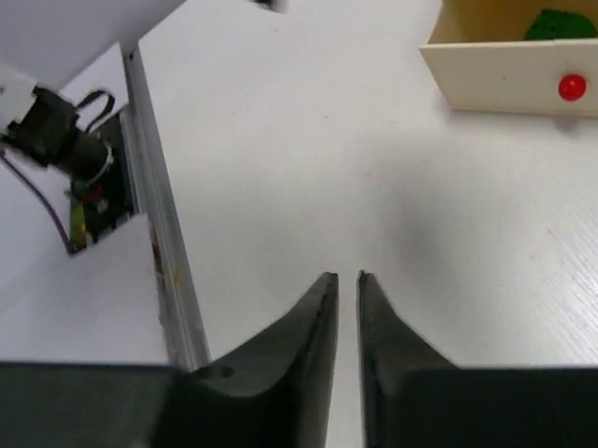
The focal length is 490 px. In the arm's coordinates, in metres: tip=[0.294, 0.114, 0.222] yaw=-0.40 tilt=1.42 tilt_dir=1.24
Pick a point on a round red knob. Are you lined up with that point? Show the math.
Round red knob: pixel (573, 83)
Spot straight below the gripper: (488, 404)
Offset right in the image ≈ 0.095 m
Offset up in the image ≈ 0.202 m
Image right, in the arm's axes = (cos(yaw), sin(yaw)) = (cos(-0.40), sin(-0.40)) = (0.921, -0.389)
Image up, in the arm's axes = (-sin(yaw), cos(yaw)) = (0.389, 0.921)
Move = offset right * image right + offset up * image up = 0.095 * (0.921, -0.389) + 0.202 * (0.389, 0.921) = (0.166, 0.149) m
Target = tip + move = (0.294, 0.114) + (0.166, 0.149) = (0.460, 0.263) m
Length of the move = sqrt(0.166^2 + 0.149^2) = 0.223 m
Lined up (within 0.02 m)? 0.223 >= 0.02, so no
